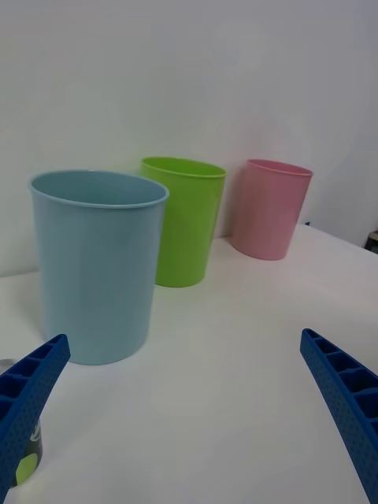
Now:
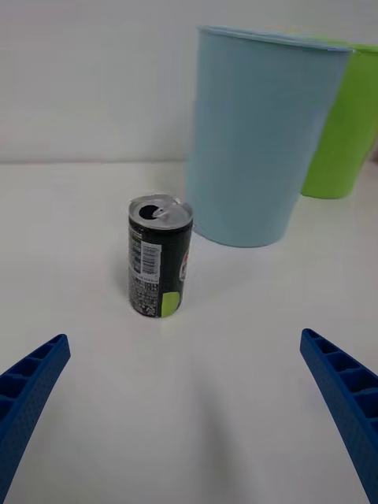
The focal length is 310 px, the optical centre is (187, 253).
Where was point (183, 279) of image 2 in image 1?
[37, 437]
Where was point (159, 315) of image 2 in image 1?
[15, 484]
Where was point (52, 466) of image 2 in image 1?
out of view
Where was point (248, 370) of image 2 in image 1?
out of view
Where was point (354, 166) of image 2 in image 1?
[197, 256]
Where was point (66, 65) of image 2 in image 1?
out of view
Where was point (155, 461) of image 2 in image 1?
out of view
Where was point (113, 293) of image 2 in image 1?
out of view
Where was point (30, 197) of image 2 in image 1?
out of view
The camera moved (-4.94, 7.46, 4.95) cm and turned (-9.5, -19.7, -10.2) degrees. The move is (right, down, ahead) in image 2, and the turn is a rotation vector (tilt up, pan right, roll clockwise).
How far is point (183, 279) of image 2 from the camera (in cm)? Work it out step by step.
Match in image 1: (37, 437)
Lens distortion: small
Without the rotation = (37, 437) rotated by (9.5, 19.7, 10.2) degrees = (139, 343)
Shift in y = 343 - 279 = 64 px
Pixels from centre = 343 - 253 = 90 px
Depth = (focal length * move down - pixels from centre * move ahead) / shift = (310 * 7.46 - 90 * 4.95) / 64 = (2312.6 - 445.5) / 64 = 1867.1 / 64 = 29.2 cm
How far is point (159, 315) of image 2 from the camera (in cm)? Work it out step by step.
Match in image 1: (15, 484)
Lens distortion: small
Without the rotation = (15, 484) rotated by (9.5, 19.7, 10.2) degrees = (119, 373)
Shift in y = 373 - 315 = 58 px
Pixels from centre = 373 - 253 = 120 px
Depth = (focal length * move down - pixels from centre * move ahead) / shift = (310 * 7.46 - 120 * 4.95) / 58 = (2312.6 - 594) / 58 = 1718.6 / 58 = 29.6 cm
